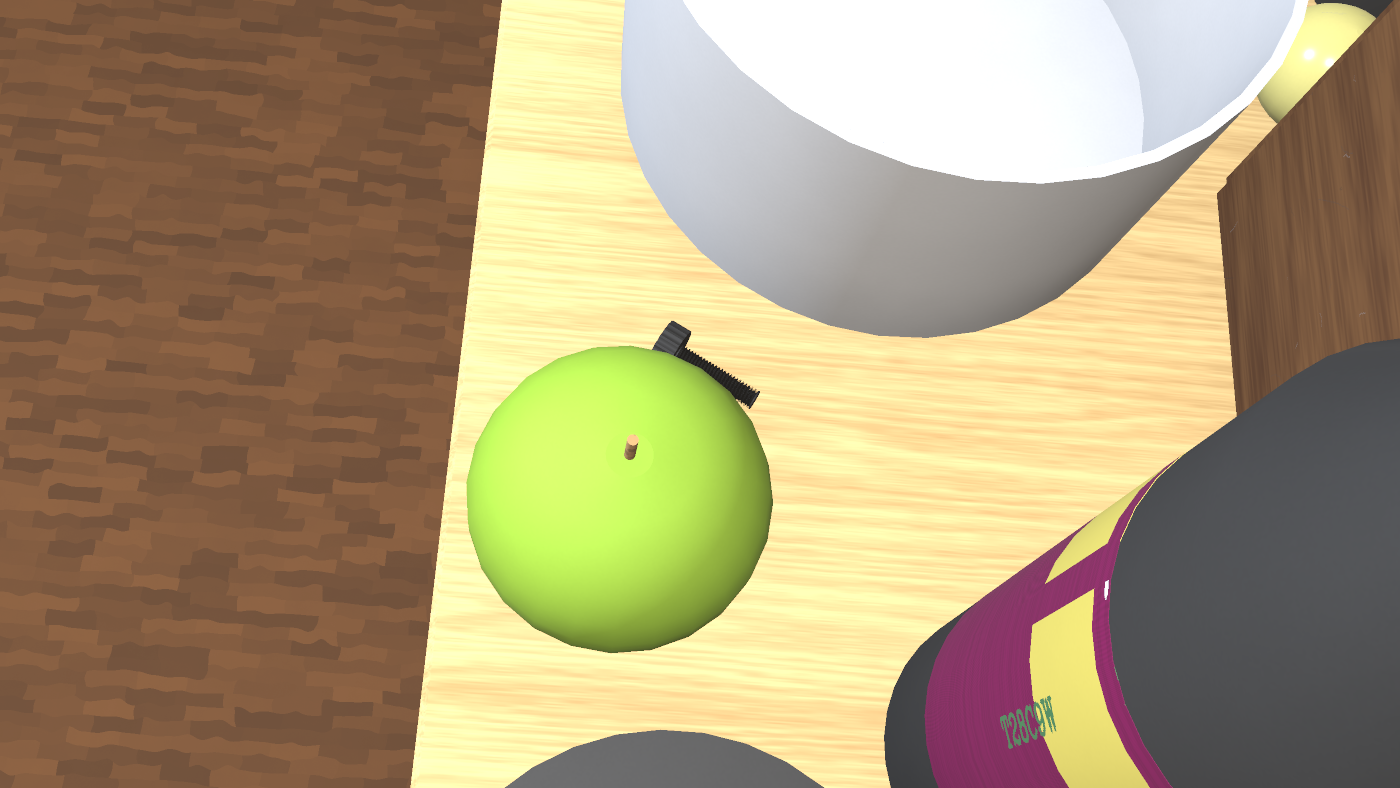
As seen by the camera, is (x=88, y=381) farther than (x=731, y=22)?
Yes

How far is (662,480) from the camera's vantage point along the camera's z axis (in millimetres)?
308

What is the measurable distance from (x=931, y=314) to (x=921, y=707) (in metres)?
0.112

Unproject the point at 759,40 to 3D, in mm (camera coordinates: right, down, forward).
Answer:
(18, -108, 427)

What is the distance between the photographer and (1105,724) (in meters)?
0.226

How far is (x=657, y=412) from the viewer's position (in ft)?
1.031

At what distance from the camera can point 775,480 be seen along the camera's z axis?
382 mm

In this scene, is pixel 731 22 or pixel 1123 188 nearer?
pixel 1123 188

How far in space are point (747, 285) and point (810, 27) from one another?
0.089 metres

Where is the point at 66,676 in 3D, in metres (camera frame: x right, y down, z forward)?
(-0.441, 0.197, 0.978)

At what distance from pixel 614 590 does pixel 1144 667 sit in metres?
0.131

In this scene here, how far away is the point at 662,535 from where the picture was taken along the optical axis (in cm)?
30.7

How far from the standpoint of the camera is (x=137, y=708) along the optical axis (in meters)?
0.976

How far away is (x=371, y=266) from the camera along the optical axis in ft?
3.650

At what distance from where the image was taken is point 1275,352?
386mm

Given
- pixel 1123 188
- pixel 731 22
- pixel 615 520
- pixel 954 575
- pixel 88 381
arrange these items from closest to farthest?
1. pixel 615 520
2. pixel 1123 188
3. pixel 954 575
4. pixel 731 22
5. pixel 88 381

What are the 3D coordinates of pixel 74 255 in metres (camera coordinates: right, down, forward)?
(-0.484, -0.107, 1.087)

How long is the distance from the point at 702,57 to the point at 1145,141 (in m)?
0.169

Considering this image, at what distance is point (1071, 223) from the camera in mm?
340

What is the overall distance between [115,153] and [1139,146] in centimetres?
92.4

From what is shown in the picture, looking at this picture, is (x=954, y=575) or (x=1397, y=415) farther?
(x=954, y=575)

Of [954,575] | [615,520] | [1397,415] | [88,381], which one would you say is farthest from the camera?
[88,381]

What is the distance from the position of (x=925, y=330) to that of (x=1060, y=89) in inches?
3.81
